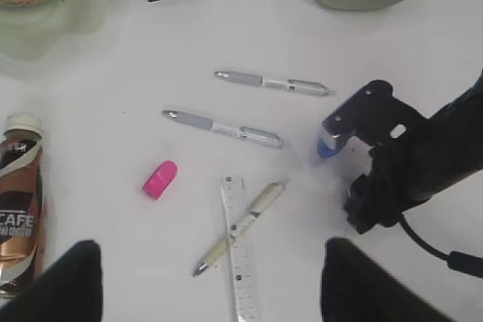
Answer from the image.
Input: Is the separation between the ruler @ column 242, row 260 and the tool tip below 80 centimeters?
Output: Yes
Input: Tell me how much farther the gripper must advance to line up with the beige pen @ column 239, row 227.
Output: 0.336 meters
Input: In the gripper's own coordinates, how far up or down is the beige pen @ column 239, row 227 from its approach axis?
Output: 0.186 meters down
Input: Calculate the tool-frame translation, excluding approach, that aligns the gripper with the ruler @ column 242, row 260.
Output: 0.035 meters right and 0.215 meters down
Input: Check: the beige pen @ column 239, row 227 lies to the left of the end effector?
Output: No
